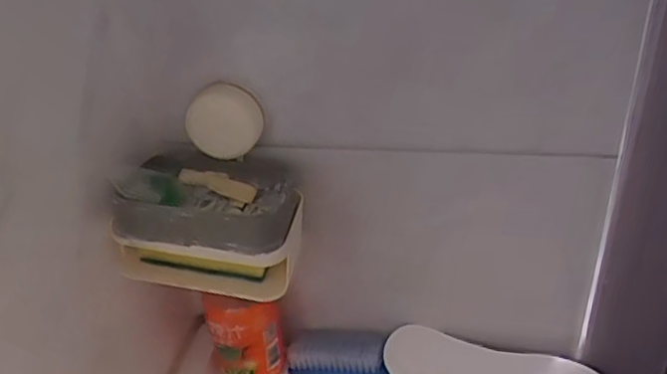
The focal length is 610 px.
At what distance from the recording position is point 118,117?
0.490 meters

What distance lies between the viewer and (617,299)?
49.3cm

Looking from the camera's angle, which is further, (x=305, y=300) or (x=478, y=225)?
(x=305, y=300)

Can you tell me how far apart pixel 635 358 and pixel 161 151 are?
1.402 feet

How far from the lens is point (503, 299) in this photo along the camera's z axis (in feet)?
1.771

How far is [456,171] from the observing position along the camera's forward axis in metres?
0.468

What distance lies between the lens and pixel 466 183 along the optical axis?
0.475 meters

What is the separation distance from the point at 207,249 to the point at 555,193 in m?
0.262

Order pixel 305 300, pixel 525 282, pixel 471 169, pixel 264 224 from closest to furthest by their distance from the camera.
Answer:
pixel 264 224
pixel 471 169
pixel 525 282
pixel 305 300

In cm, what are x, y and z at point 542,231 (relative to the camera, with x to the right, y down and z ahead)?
(16.8, 3.6, 49.4)

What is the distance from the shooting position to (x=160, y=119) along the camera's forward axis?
0.491 metres

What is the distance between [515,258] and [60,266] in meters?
0.359

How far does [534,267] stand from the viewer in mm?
516

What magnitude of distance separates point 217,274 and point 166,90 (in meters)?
0.149

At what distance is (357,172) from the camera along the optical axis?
489mm

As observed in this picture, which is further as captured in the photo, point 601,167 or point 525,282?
point 525,282

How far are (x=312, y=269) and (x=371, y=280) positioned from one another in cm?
5.6

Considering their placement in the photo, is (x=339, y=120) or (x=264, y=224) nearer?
(x=264, y=224)

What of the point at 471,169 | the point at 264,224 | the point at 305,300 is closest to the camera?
the point at 264,224

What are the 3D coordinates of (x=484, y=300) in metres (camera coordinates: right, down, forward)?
(0.133, 0.101, 0.544)

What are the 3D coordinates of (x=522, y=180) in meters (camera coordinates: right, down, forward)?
(0.142, -0.005, 0.464)

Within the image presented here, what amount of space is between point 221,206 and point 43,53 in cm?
18.5

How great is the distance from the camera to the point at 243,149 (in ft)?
1.581
